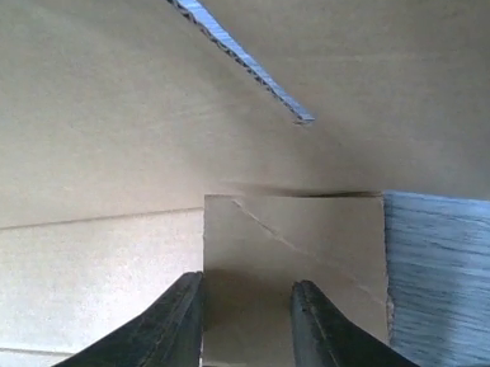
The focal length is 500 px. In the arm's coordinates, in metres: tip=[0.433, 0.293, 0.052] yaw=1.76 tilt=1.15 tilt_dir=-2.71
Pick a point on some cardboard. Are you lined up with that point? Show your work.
Cardboard: pixel (267, 243)
Where the gripper would land, going straight down: (257, 291)
Offset right in the image ≈ 0.004 m
Offset up in the image ≈ 0.015 m
Image right, in the arm's axes = (cos(yaw), sin(yaw)) = (cos(1.76), sin(1.76)) = (-0.188, 0.982)
Image up, in the arm's axes = (-sin(yaw), cos(yaw)) = (-0.982, -0.188)
Move = offset right × image right + offset up × image up = 0.004 × (-0.188, 0.982) + 0.015 × (-0.982, -0.188) = (-0.015, 0.001) m
Target = tip + move = (0.433, 0.293) + (-0.015, 0.001) = (0.418, 0.294) m
Distance to move = √((-0.015)² + 0.001²) = 0.015 m
Lined up (within 0.02 m)? 0.015 < 0.02, so yes
